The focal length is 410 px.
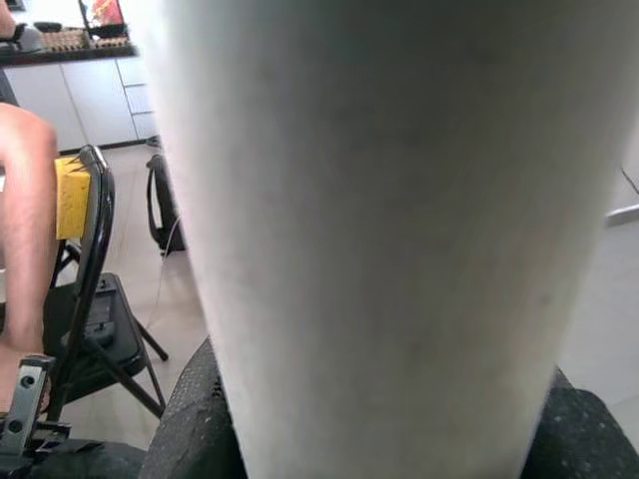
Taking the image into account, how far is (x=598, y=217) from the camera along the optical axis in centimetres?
5.2

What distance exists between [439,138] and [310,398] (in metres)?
0.039

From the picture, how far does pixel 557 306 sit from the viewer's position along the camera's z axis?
0.181 feet

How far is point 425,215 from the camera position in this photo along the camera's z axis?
49 mm

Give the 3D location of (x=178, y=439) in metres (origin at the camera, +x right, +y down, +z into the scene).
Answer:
(-0.023, 0.032, 0.064)

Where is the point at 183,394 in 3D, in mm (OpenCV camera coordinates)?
(-24, 28, 70)

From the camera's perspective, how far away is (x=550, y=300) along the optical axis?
53 mm

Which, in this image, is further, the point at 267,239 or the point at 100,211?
the point at 100,211

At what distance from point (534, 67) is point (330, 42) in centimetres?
2.0

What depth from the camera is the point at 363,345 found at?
0.178 ft

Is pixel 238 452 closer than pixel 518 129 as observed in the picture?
No

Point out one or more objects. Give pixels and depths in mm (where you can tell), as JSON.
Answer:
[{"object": "leg", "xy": [380, 229], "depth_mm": 49}, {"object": "folding chair", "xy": [95, 300]}]

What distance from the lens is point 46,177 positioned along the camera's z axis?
0.806 metres

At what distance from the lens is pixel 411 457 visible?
6.1cm

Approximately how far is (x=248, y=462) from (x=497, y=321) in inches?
1.79

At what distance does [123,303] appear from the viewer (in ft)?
3.013

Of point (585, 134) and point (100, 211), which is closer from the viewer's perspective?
point (585, 134)

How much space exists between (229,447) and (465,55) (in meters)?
0.065
